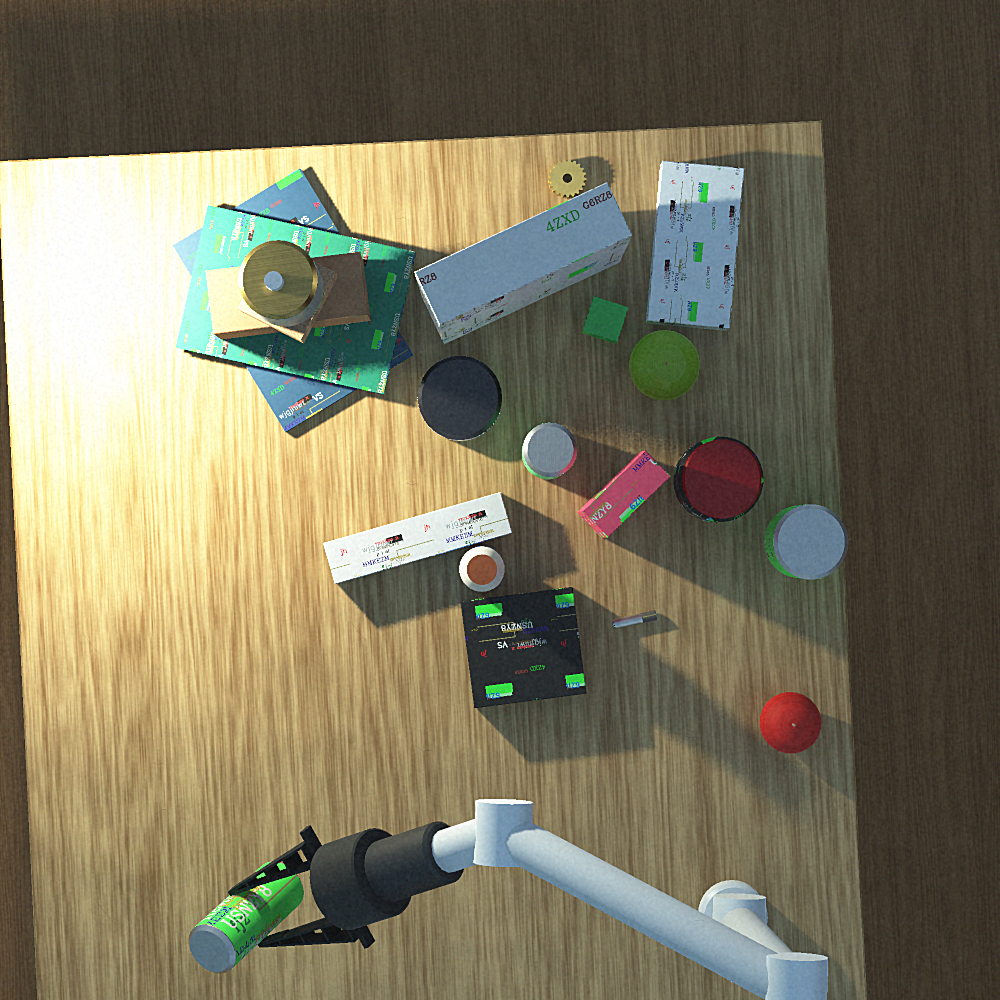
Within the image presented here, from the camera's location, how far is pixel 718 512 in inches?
119.22

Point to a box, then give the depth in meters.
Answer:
(523, 647), 3.097 meters

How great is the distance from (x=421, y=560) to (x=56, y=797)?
44.2cm

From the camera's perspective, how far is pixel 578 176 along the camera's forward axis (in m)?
3.121

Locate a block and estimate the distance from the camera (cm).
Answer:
(605,320), 309.8 cm

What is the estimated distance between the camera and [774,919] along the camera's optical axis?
3129 millimetres

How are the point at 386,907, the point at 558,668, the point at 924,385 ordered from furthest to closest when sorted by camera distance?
the point at 924,385
the point at 558,668
the point at 386,907

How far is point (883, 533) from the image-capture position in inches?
159.93

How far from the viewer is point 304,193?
3.124 metres

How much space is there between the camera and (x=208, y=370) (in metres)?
3.133

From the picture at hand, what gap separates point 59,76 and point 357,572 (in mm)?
1239

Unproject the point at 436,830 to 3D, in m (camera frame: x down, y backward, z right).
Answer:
(0.303, -2.826, -0.058)

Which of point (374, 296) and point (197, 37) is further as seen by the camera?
point (197, 37)

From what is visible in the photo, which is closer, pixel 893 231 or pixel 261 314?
pixel 261 314

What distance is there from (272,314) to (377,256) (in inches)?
10.46

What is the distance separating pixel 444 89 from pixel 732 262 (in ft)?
3.487

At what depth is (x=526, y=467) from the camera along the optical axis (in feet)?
10.192

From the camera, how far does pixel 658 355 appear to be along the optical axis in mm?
3070

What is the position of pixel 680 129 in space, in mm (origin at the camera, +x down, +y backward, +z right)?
(-378, -3137, 184)
